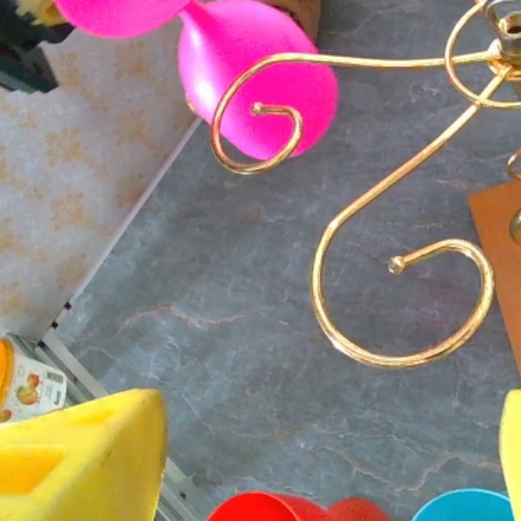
The blue cup lies to the gripper's right.
For the fingertips to be even with the blue cup, the arm must advance 5.4 in.
In the gripper's frame, the blue cup sits relative to its pointing line, up or down, at 8.9 in down.
